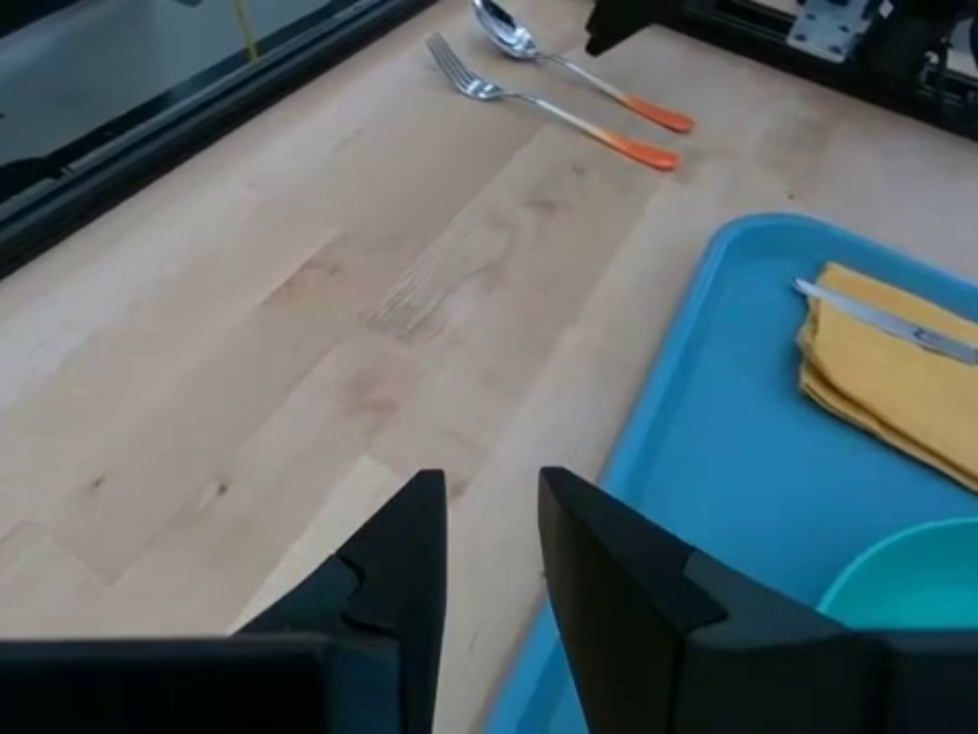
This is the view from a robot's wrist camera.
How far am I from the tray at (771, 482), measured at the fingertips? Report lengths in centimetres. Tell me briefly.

Roughly 26.0 cm.

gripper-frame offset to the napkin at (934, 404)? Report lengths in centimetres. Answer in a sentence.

Shift 25.7 cm to the right, 7.7 cm down and 22.2 cm forward.

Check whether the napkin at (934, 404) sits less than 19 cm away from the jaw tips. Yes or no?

No.

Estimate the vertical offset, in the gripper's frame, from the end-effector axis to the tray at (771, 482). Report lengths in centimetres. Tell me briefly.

Go 10.1 cm down.

